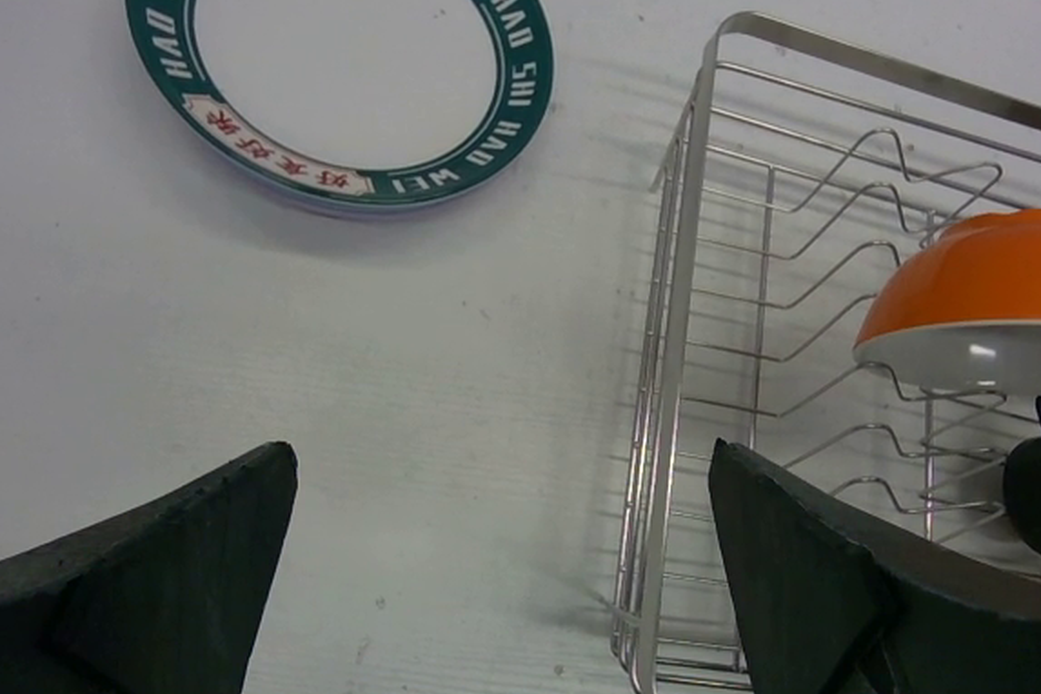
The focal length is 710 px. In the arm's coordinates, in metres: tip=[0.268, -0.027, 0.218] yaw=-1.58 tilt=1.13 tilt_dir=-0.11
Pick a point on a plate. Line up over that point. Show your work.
Plate: pixel (404, 82)
Where the gripper would land: (417, 540)
Error right in the picture ≈ -0.021 m
Error up in the picture ≈ 0.226 m
Picture right, in the arm's axes = (cos(yaw), sin(yaw)) = (cos(-1.58), sin(-1.58)) = (-0.009, -1.000)
Picture up, in the arm's axes = (-sin(yaw), cos(yaw)) = (1.000, -0.009)
Move = error right × picture right + error up × picture up = -0.021 × (-0.009, -1.000) + 0.226 × (1.000, -0.009) = (0.226, 0.019) m
Goal = tip + move = (0.268, -0.027) + (0.226, 0.019) = (0.494, -0.008) m
Distance to move = √(0.226² + 0.019²) = 0.227 m
Lined up already (within 0.02 m)? 0.227 ≥ 0.02, so no
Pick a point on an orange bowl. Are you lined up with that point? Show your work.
Orange bowl: pixel (998, 309)
Where the gripper would land: (417, 540)
Error right in the picture ≈ 0.190 m
Error up in the picture ≈ 0.076 m
Picture right, in the arm's axes = (cos(yaw), sin(yaw)) = (cos(-1.58), sin(-1.58)) = (-0.009, -1.000)
Picture up, in the arm's axes = (-sin(yaw), cos(yaw)) = (1.000, -0.009)
Move = error right × picture right + error up × picture up = 0.190 × (-0.009, -1.000) + 0.076 × (1.000, -0.009) = (0.074, -0.191) m
Goal = tip + move = (0.268, -0.027) + (0.074, -0.191) = (0.342, -0.218) m
Distance to move = √(0.074² + (-0.191)²) = 0.205 m
Lined up (within 0.02 m)? 0.205 ≥ 0.02, so no
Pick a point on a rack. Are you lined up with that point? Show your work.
Rack: pixel (823, 158)
Where the gripper would land: (417, 540)
Error right in the picture ≈ 0.243 m
Error up in the picture ≈ 0.240 m
Picture right, in the arm's axes = (cos(yaw), sin(yaw)) = (cos(-1.58), sin(-1.58)) = (-0.009, -1.000)
Picture up, in the arm's axes = (-sin(yaw), cos(yaw)) = (1.000, -0.009)
Move = error right × picture right + error up × picture up = 0.243 × (-0.009, -1.000) + 0.240 × (1.000, -0.009) = (0.238, -0.245) m
Goal = tip + move = (0.268, -0.027) + (0.238, -0.245) = (0.506, -0.272) m
Distance to move = √(0.238² + (-0.245)²) = 0.342 m
Lined up (within 0.02 m)? 0.342 ≥ 0.02, so no
